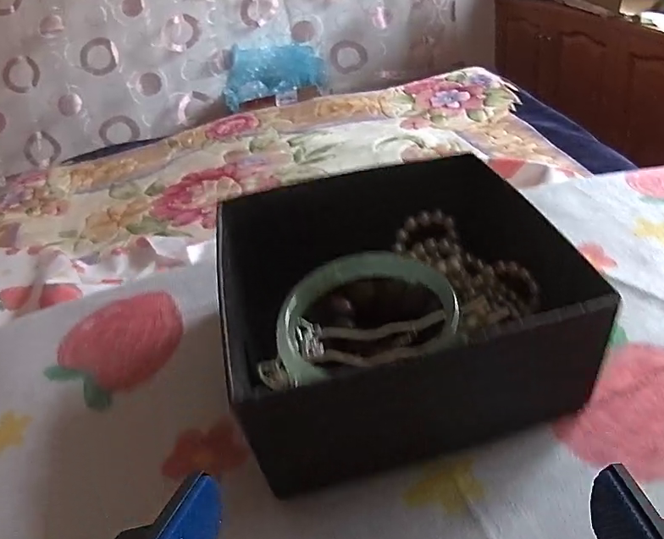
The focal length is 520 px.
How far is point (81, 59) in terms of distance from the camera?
1.705 metres

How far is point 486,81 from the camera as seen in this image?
1.311 m

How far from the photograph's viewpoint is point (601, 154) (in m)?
1.007

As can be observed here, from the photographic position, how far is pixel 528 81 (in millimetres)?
1969

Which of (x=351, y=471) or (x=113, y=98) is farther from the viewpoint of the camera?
(x=113, y=98)

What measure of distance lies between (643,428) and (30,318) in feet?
1.108

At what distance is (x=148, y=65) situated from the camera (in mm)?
1810

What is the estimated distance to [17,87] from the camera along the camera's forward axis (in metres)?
1.667

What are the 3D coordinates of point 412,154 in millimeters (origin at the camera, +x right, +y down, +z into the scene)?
(167, -247, 1084)

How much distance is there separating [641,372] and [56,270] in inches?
30.89

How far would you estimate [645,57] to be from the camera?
131.2 centimetres

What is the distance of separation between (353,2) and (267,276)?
194.9 cm

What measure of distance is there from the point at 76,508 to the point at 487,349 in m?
0.170

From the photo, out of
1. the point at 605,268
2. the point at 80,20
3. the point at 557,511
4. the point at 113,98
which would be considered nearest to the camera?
the point at 557,511

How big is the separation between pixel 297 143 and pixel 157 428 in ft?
3.450

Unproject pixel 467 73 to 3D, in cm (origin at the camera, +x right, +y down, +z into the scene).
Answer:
(36.5, -56.6, 136.9)

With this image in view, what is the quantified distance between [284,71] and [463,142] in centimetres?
104.8

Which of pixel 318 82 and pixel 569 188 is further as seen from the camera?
pixel 318 82

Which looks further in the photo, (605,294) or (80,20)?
(80,20)

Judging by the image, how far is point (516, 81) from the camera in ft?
6.732

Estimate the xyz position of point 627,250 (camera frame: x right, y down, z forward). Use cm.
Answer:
(16.9, -1.5, 26.6)

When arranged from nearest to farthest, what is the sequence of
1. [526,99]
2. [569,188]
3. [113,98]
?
[569,188]
[526,99]
[113,98]

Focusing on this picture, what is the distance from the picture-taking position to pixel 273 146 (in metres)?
1.201
